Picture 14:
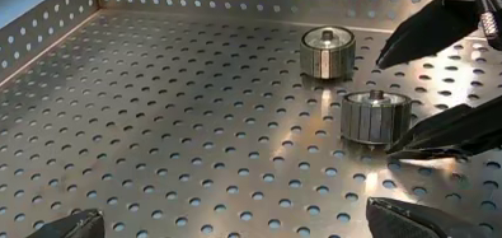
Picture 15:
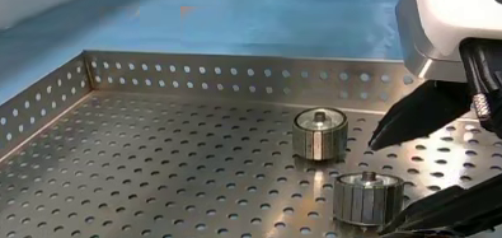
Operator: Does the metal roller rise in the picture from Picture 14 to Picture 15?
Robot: no
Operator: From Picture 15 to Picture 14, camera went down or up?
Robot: down
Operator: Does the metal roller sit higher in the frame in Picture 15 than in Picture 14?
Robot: no
